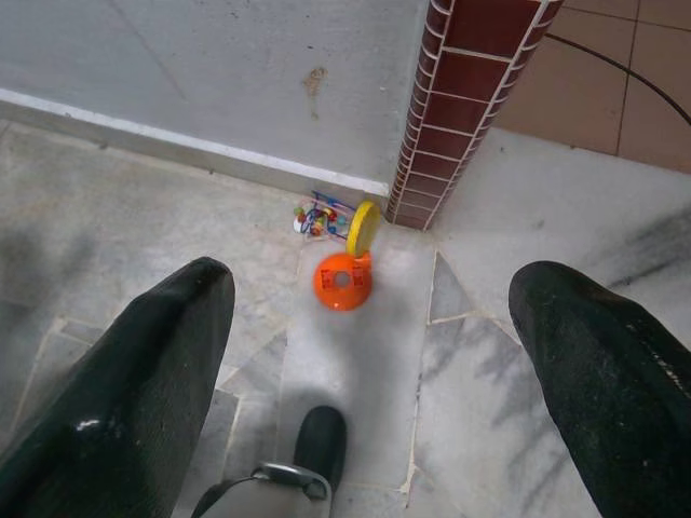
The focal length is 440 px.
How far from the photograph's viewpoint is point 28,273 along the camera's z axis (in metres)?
0.712

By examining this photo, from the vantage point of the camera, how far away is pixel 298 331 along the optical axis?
2.200ft

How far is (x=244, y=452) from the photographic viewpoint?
636mm

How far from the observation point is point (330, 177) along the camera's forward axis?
2.051ft

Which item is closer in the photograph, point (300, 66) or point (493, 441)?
point (300, 66)

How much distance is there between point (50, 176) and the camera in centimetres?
75.0

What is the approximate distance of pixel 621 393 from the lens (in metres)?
0.064

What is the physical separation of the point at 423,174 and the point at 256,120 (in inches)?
8.49

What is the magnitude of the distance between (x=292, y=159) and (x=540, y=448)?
0.551 meters

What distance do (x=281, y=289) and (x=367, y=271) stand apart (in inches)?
5.47

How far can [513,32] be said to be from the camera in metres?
0.262

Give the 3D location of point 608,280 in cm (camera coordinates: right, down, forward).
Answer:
(40.8, 3.8, 66.5)

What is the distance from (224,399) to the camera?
25.72 inches

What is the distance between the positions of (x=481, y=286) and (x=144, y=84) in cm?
54.2

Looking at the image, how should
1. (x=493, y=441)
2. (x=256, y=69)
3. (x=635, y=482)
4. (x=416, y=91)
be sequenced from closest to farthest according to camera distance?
1. (x=635, y=482)
2. (x=416, y=91)
3. (x=256, y=69)
4. (x=493, y=441)

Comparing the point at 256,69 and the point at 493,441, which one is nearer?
the point at 256,69

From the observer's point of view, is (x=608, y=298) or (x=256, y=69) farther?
(x=256, y=69)

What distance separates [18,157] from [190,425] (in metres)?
0.900

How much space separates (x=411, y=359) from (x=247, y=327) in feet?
0.842

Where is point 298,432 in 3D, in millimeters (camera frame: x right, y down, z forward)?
(-67, 260, 639)

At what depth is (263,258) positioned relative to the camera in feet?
2.284

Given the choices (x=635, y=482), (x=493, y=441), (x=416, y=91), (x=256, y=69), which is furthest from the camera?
(x=493, y=441)

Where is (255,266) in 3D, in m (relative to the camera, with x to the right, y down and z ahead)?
(-0.141, 0.017, 0.695)
